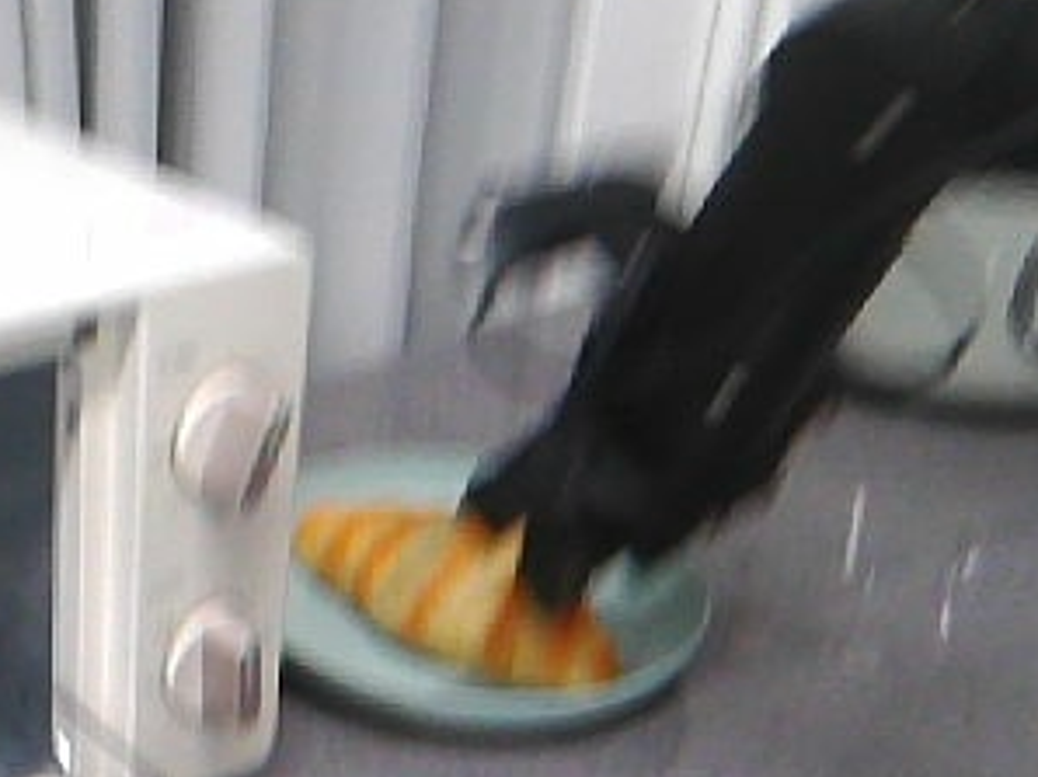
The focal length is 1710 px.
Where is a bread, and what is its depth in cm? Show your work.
Position in the image: (433, 576)
Edges: (444, 656), (478, 521)
Apparent size = √((478 - 444)² + (656 - 521)²) = 139 px
Actual size ≈ 5.5 cm
Distance from the camera = focal length × actual size / apparent size = 1710 × 5.5 / 139 = 67.7 cm
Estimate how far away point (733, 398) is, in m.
0.528
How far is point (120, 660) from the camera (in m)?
0.496
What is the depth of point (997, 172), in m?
0.441
